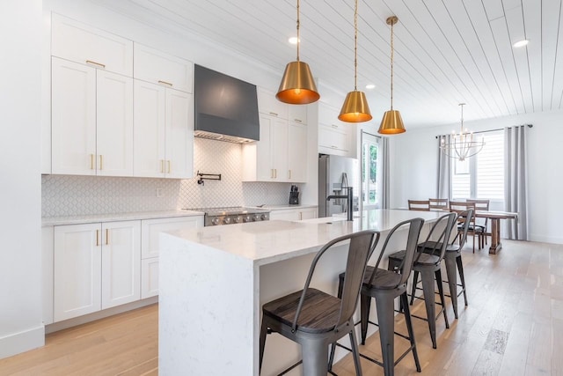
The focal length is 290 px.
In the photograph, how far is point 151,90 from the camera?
9.80 feet

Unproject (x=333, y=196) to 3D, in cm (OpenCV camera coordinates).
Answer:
(44, 7, 246)

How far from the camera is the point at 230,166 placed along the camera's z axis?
4094 mm

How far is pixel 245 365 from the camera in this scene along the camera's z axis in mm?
1145

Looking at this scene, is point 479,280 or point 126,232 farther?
point 479,280

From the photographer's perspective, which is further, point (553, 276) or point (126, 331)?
point (553, 276)

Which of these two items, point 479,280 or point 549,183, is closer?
point 479,280

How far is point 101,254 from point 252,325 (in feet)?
6.59

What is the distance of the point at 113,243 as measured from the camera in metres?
2.58

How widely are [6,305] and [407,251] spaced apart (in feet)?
8.85

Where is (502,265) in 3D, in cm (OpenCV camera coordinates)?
(333, 116, 438)

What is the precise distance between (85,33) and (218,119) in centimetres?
142

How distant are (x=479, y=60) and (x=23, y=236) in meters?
5.08

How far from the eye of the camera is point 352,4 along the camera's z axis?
8.68ft

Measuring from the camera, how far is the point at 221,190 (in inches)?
157

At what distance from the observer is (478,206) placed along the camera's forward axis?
21.0 feet

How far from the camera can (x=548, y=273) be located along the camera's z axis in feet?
13.1

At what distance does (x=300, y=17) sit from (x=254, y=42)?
759 millimetres

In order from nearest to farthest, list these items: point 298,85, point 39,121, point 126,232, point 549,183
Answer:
1. point 298,85
2. point 39,121
3. point 126,232
4. point 549,183

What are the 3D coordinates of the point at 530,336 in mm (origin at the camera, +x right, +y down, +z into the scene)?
(1975, 1181, 2311)

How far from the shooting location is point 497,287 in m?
3.46

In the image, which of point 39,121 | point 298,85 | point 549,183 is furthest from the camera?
point 549,183

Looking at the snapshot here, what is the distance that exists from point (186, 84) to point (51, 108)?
4.30ft
